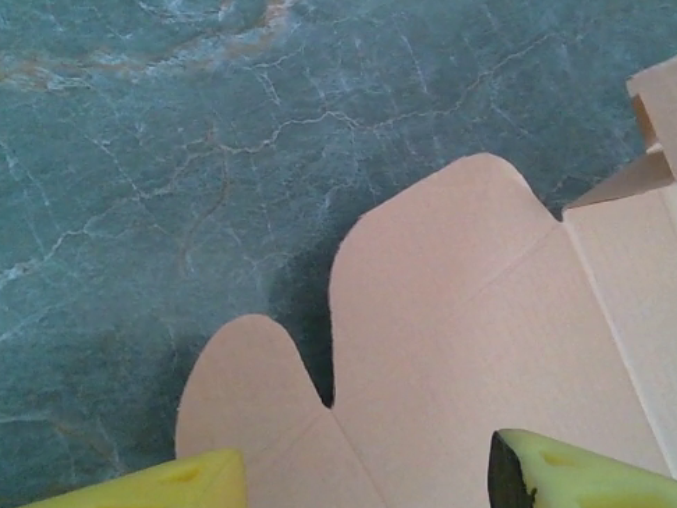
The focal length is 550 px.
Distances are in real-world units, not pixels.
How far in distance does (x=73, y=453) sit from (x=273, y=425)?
1.85 inches

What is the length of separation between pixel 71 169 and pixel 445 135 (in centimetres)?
11.9

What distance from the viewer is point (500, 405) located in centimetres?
17.0

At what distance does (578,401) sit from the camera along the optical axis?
0.604 ft

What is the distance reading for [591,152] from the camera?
223 millimetres

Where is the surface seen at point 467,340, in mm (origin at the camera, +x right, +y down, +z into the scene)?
(40, 26, 166)

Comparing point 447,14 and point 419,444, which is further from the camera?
point 447,14

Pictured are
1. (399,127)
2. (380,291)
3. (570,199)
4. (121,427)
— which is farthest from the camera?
(570,199)

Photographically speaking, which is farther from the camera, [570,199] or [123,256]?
[570,199]

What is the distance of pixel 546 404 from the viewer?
0.583ft

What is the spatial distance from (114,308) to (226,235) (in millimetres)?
34

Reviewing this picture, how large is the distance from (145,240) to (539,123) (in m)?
0.155

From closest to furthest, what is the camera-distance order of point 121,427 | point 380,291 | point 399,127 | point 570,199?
point 121,427 → point 380,291 → point 399,127 → point 570,199

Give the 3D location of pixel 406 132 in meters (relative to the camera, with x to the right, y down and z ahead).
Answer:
(0.023, -0.041, 0.185)

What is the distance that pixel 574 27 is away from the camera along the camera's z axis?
23.4 centimetres

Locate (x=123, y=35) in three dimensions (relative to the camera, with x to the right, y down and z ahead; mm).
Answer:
(-59, -60, 151)

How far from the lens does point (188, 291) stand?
5.75 inches

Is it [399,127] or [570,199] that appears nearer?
[399,127]

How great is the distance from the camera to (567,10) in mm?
235

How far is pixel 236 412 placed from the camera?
5.49 inches

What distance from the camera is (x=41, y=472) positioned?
12.5 centimetres

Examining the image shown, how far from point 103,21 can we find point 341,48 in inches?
2.83

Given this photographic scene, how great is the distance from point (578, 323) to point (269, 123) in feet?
0.402
